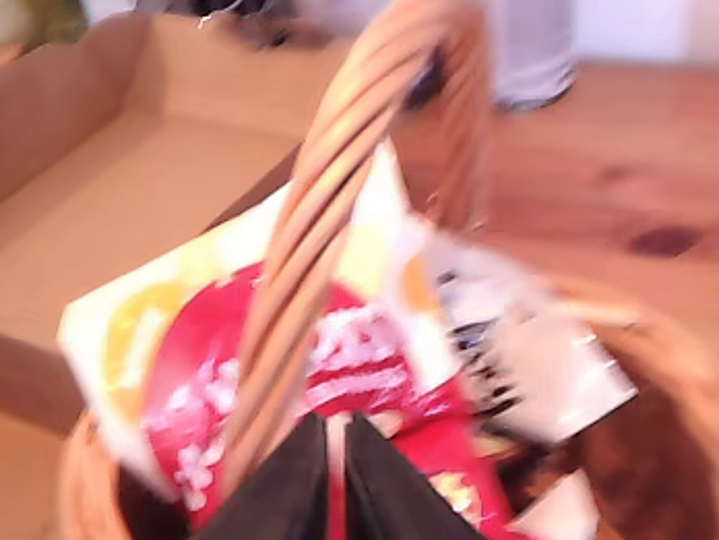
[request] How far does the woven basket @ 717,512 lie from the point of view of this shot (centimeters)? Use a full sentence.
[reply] The camera sees the woven basket @ 717,512 at a depth of 26.0 centimeters.
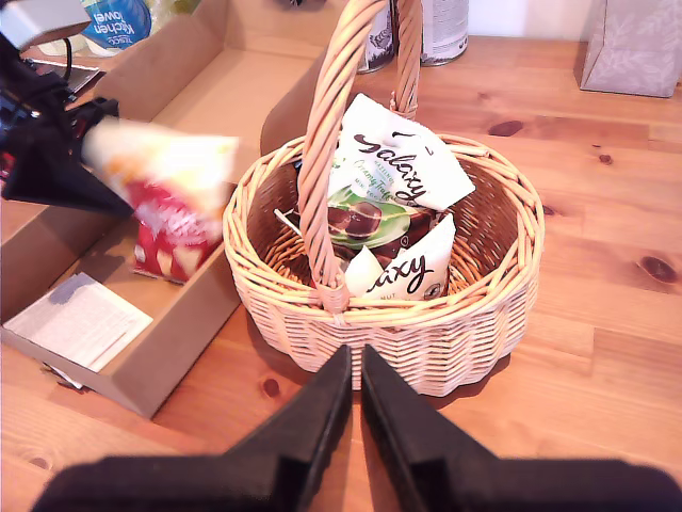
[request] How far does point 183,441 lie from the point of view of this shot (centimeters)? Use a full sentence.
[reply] The camera sees point 183,441 at a depth of 35.6 centimeters.
